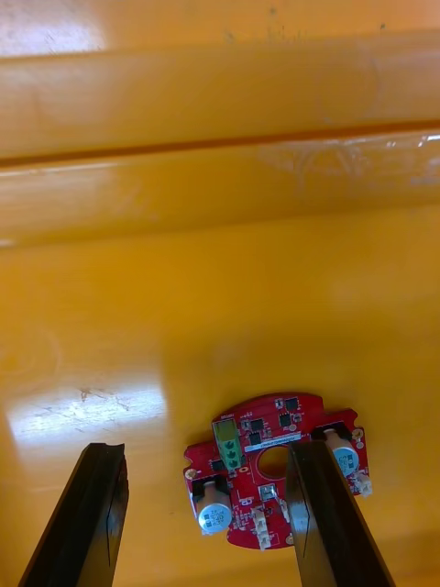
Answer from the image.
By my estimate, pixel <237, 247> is fourteen centimetres from the camera.
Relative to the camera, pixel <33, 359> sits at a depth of fifteen centimetres.
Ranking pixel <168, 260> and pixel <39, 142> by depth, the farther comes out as pixel <168, 260>.
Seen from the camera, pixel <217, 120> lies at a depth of twelve centimetres.
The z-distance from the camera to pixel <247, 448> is seventeen centimetres.
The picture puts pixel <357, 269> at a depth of fifteen centimetres.
